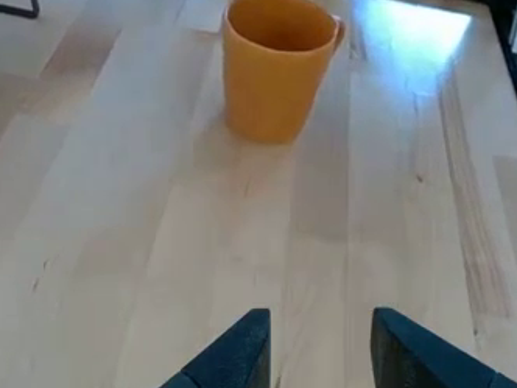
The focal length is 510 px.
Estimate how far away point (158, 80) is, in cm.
47.4
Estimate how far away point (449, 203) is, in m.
0.441
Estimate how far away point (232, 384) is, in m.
0.070
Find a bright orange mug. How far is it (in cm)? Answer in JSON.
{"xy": [284, 33], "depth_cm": 42.9}
